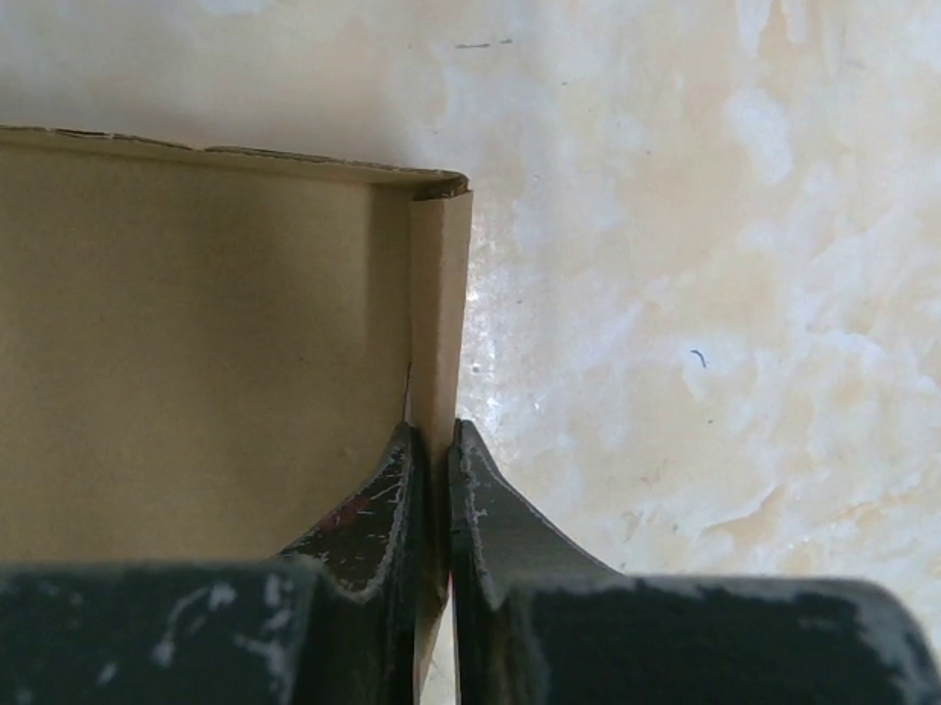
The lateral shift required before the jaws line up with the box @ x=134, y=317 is 6 cm left.
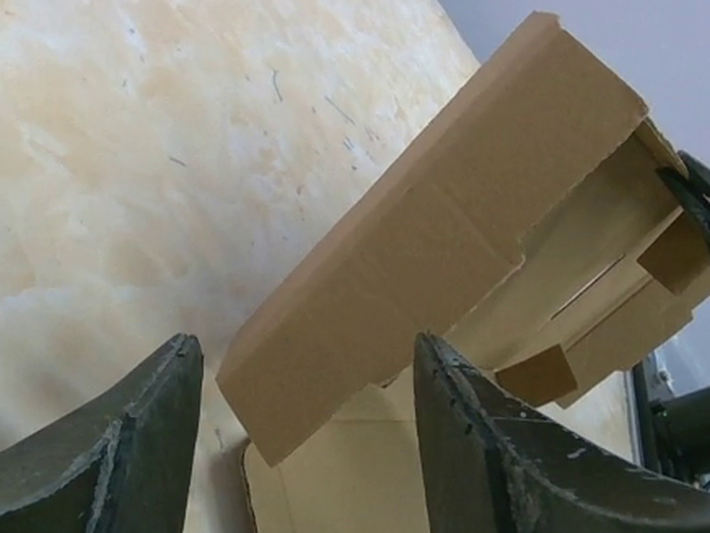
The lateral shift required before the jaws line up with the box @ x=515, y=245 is 5 cm right.
